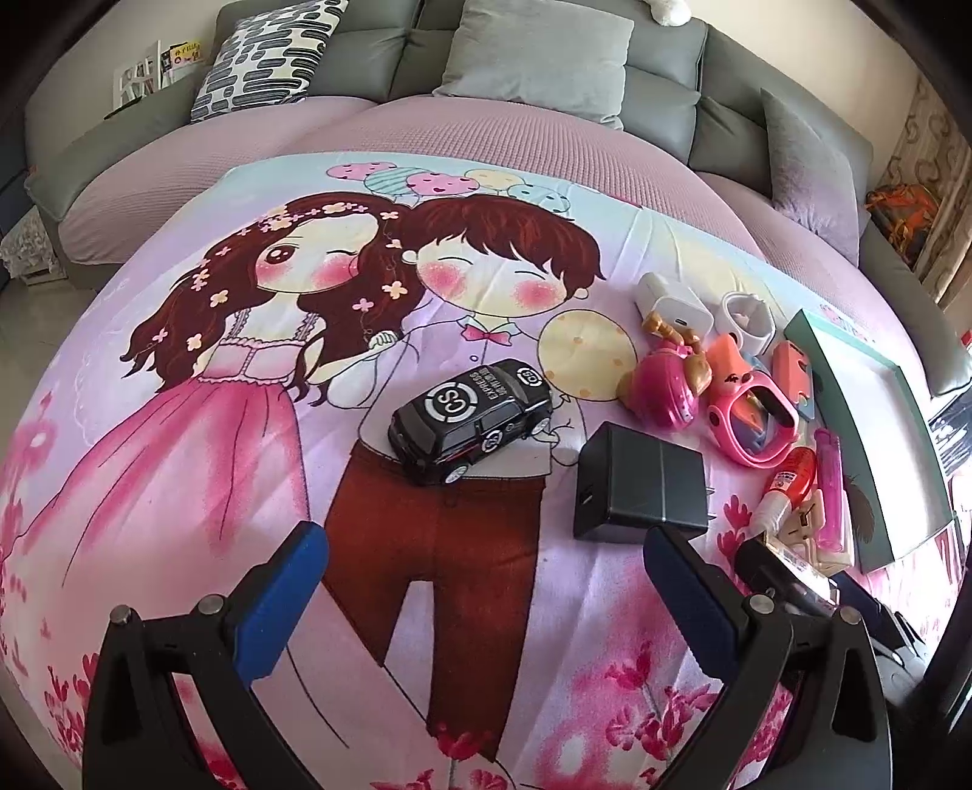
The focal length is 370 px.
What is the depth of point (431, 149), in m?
0.37
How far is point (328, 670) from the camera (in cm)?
9.9
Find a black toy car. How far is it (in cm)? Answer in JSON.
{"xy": [447, 429], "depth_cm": 13.1}
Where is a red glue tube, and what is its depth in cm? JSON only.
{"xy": [788, 487], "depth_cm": 15.1}
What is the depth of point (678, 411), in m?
0.15
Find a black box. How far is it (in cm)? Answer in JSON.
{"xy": [636, 481], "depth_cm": 12.9}
